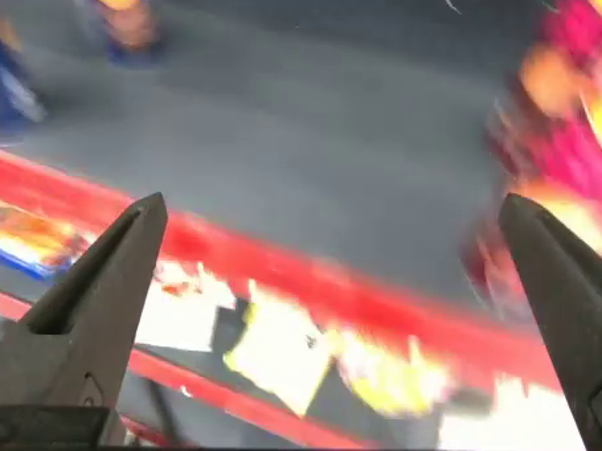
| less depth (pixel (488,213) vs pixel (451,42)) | pixel (488,213) |
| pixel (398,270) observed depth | 29.9 cm |
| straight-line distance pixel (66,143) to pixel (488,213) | 35.0 cm |
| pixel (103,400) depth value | 8.6 cm |
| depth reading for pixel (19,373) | 6.9 cm |
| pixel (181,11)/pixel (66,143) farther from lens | pixel (181,11) |
